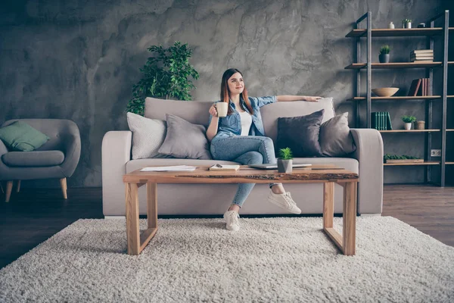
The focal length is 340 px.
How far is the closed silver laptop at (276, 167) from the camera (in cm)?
175.2
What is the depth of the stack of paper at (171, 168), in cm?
175.5
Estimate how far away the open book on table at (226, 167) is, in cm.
170.3
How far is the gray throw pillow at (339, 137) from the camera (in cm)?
250.6
